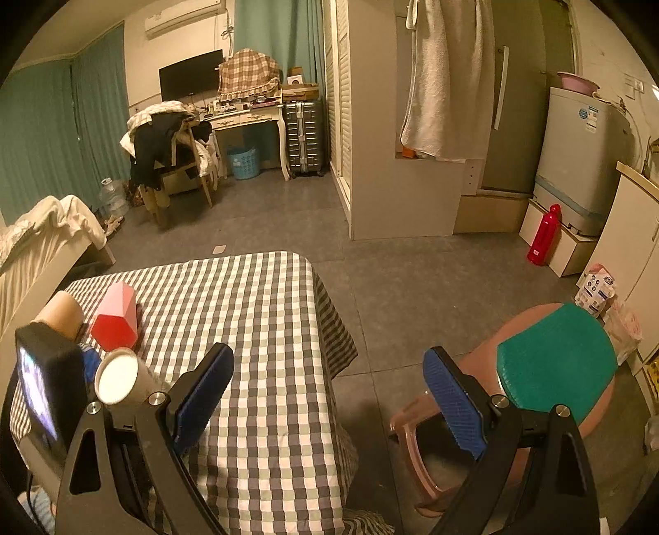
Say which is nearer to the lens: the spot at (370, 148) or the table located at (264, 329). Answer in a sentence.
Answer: Of the spot at (370, 148) and the table located at (264, 329), nearest the camera position is the table located at (264, 329).
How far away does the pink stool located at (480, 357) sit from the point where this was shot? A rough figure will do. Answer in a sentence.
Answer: The range from the camera to the pink stool located at (480, 357) is 33cm.
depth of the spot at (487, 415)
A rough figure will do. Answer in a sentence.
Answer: Measured from the camera, the spot at (487, 415) is 6cm away.
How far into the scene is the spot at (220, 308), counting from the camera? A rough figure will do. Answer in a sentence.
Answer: The estimated depth of the spot at (220, 308) from the camera is 31cm.
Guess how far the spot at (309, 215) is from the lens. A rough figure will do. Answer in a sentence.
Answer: The estimated depth of the spot at (309, 215) from the camera is 162cm.
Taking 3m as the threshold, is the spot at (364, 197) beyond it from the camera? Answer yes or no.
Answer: No.
